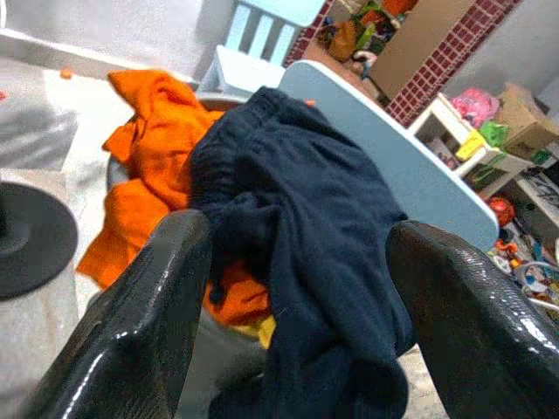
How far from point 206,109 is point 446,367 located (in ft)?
1.268

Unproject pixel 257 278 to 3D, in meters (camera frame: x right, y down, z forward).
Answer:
(-0.016, 0.047, 0.235)

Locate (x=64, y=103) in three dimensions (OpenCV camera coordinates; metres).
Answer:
(-0.682, -0.330, 1.101)

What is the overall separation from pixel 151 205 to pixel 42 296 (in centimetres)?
66.3

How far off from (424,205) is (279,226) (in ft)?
1.081

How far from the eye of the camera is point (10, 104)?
1000mm

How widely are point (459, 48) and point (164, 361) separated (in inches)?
84.30

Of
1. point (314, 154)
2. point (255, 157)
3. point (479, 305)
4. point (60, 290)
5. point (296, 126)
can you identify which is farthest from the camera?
point (60, 290)

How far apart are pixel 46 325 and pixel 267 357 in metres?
0.700

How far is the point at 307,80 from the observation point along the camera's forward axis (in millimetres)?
517

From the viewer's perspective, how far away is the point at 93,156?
102.3cm

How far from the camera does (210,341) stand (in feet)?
0.839

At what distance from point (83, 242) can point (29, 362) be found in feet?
0.940

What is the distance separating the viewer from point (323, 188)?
308 millimetres

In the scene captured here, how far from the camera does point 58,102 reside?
109.4 centimetres

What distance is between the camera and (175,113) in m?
0.321

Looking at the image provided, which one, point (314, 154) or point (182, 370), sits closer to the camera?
point (182, 370)

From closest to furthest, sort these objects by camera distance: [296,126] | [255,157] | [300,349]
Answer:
1. [300,349]
2. [255,157]
3. [296,126]

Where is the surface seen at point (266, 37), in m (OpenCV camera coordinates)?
(-0.055, -0.635, 1.307)

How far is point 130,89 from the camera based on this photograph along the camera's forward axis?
0.315 metres

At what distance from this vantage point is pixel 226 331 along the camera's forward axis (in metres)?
0.231

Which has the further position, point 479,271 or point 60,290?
point 60,290

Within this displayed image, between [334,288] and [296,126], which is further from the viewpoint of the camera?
[296,126]
